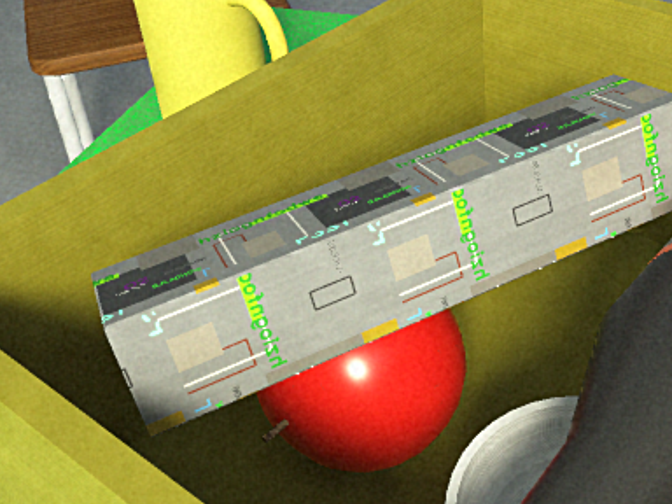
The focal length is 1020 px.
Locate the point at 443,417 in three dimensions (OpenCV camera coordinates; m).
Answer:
(0.038, 0.058, 0.357)

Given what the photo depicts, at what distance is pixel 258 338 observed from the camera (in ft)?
0.982

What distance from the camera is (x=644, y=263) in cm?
46.1

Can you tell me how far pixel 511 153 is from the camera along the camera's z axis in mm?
315

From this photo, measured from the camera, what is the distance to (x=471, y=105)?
1.636 ft

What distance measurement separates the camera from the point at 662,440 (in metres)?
0.238

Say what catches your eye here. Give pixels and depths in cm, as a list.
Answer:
- mug (200,14): 55.9 cm
- box (391,245): 30.2 cm

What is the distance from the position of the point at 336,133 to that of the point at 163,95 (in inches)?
7.88

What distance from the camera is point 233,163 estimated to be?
1.299 ft

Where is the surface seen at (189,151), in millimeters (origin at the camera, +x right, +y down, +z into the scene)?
(-53, -37, 378)

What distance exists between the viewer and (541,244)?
318 mm

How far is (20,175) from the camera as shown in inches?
90.61
